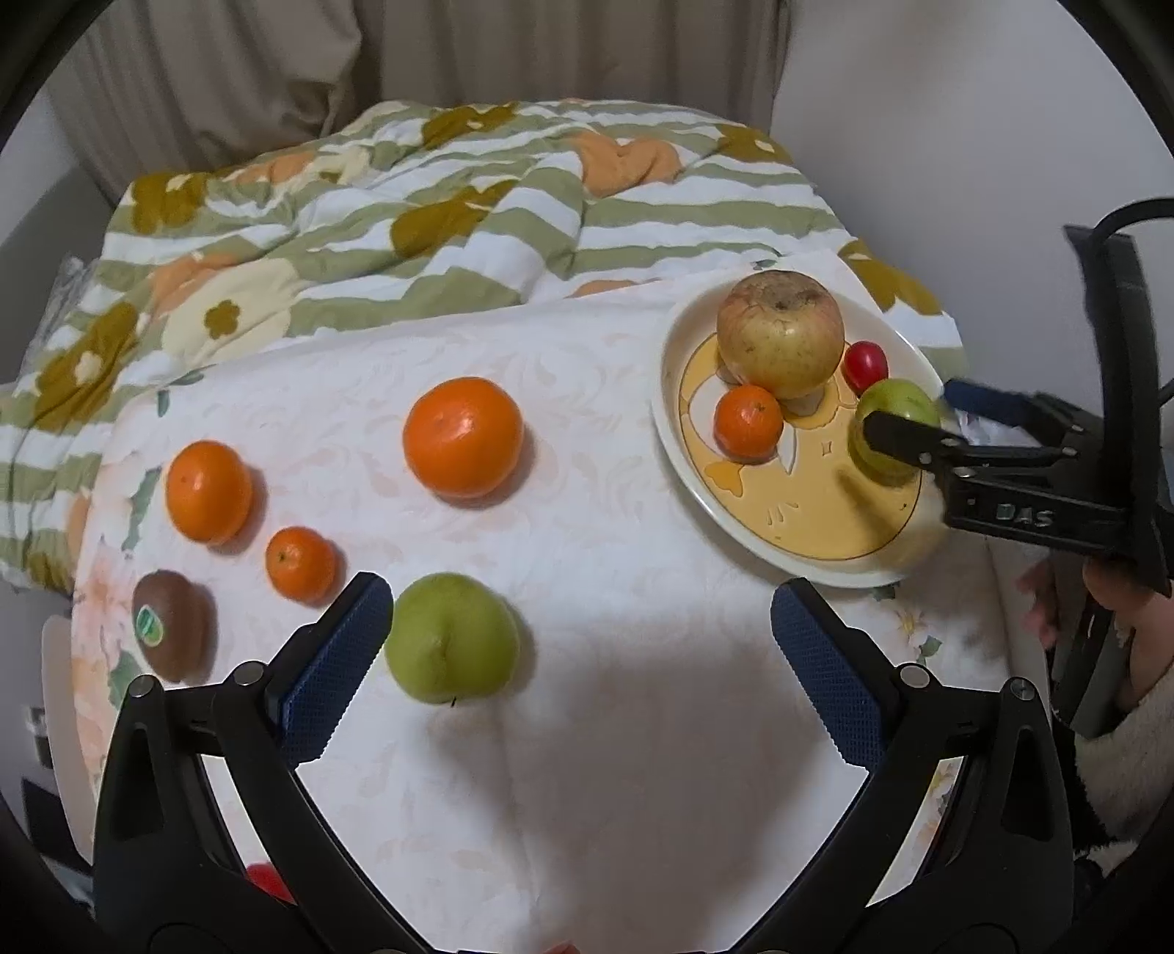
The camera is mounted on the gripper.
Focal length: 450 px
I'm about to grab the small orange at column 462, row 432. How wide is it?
around 5.7 cm

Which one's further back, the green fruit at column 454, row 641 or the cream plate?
the cream plate

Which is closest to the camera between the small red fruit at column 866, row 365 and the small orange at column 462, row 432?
the small orange

